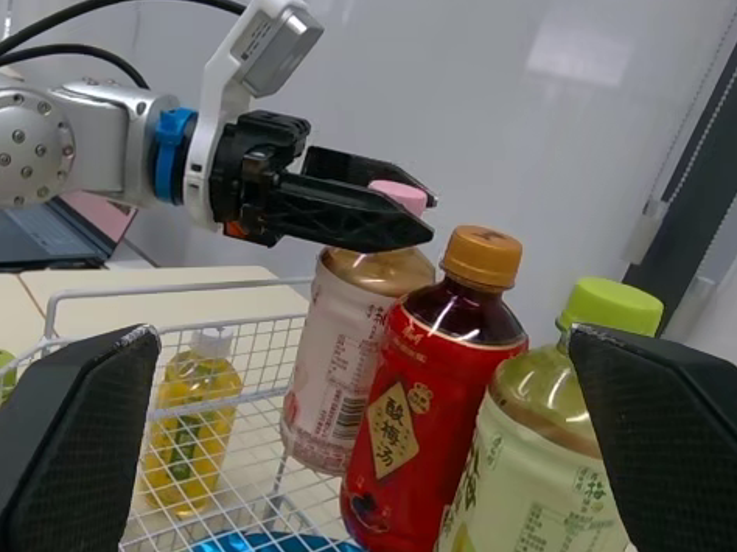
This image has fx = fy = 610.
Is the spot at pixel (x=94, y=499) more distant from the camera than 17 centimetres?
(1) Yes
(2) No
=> (2)
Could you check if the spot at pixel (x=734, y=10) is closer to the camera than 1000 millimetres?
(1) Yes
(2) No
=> (1)
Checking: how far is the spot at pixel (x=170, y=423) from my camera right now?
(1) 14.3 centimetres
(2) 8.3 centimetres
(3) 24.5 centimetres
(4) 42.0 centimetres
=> (4)
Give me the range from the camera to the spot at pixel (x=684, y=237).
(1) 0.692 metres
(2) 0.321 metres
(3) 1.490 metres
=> (1)
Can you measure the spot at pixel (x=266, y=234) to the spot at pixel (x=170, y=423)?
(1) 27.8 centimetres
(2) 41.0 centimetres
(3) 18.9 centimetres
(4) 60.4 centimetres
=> (3)
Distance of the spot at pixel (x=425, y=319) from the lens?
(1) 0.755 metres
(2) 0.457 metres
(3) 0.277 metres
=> (3)
